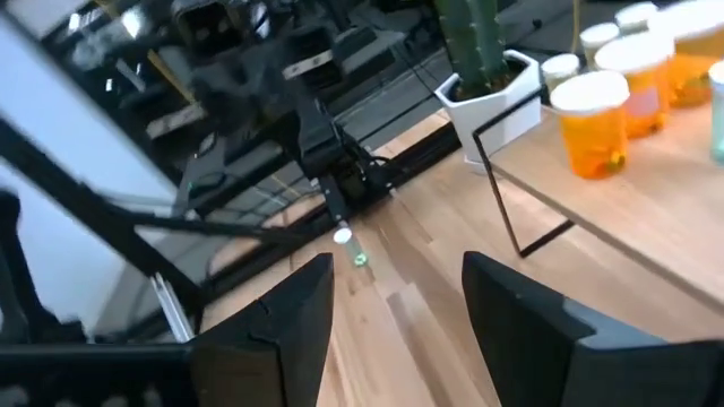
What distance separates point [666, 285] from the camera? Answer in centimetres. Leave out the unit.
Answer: 33.6
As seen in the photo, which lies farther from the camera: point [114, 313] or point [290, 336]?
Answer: point [114, 313]
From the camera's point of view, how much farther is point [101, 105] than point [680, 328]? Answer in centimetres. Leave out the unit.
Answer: 274.4
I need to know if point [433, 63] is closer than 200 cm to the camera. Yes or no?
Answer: No.
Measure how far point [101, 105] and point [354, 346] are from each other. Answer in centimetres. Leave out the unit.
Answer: 357.1
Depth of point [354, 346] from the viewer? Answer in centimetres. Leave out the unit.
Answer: 45.0
